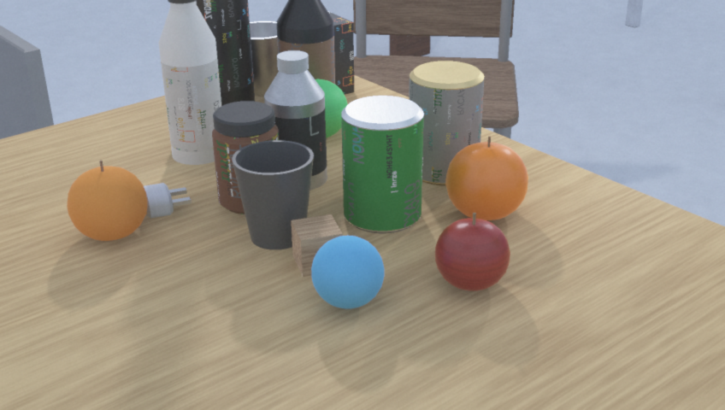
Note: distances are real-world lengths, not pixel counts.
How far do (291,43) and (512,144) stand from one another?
0.896ft

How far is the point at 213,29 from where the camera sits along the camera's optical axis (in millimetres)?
1013

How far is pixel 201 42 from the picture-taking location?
915 millimetres

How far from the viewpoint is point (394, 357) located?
2.200 feet

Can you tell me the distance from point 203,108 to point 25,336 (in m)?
0.330

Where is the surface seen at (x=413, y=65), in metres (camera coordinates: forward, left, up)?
(2.380, -0.134, 0.368)

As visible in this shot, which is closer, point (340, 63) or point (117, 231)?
point (117, 231)

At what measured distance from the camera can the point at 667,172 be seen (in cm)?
283.8

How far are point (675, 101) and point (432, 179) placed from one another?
2716mm

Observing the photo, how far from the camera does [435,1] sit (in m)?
2.354

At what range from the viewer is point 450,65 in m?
0.913

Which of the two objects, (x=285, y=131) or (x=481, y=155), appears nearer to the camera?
(x=481, y=155)

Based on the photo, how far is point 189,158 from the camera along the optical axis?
96.6 centimetres

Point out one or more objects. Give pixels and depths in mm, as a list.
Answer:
- cup (274, 190): 773 mm

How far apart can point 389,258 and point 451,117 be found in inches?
6.66

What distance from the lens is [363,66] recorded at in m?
2.379

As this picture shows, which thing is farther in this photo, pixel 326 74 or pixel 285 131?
pixel 326 74

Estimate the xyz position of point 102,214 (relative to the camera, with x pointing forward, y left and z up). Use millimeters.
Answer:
(790, 227, -9)
